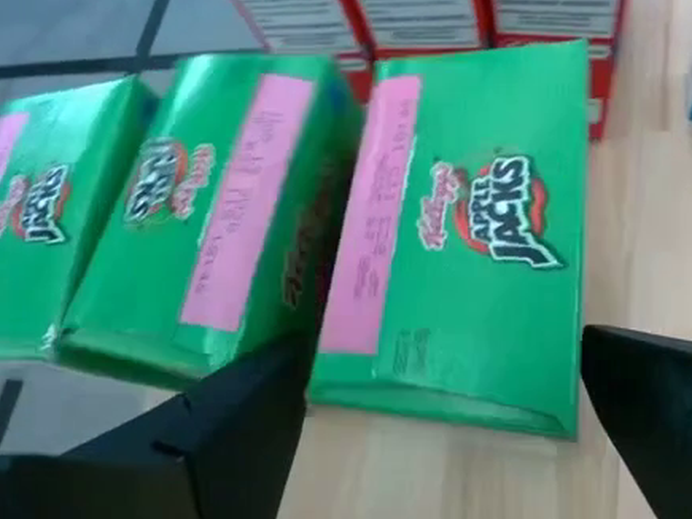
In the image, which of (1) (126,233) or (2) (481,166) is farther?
(1) (126,233)

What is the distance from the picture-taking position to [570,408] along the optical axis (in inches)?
2.88

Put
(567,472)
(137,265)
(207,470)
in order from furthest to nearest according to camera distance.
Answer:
1. (567,472)
2. (137,265)
3. (207,470)

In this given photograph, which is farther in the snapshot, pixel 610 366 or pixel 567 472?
pixel 567 472

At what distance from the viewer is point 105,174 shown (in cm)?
12.8

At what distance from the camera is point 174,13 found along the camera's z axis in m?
1.849

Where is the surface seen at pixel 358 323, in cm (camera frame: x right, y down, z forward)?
(0.2, 1.1, 9.0)

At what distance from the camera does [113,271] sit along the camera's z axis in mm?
114

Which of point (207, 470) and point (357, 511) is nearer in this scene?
point (207, 470)

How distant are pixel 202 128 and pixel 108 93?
35mm

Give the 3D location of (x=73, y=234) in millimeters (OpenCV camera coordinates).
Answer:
(-61, -6, 122)

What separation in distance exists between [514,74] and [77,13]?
2414 millimetres

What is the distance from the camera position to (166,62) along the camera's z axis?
175.6 cm

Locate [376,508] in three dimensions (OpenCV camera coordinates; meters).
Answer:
(0.020, 0.163, 0.334)

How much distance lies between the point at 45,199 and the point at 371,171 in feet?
0.273

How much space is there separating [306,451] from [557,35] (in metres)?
0.307

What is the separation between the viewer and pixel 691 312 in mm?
304

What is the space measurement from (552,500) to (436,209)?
27.7cm

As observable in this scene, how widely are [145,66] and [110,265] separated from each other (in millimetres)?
1891

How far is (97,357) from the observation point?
0.114m

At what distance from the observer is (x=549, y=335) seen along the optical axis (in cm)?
7.8

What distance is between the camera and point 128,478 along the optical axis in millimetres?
50

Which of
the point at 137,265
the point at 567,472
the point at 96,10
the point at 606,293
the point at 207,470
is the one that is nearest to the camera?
the point at 207,470
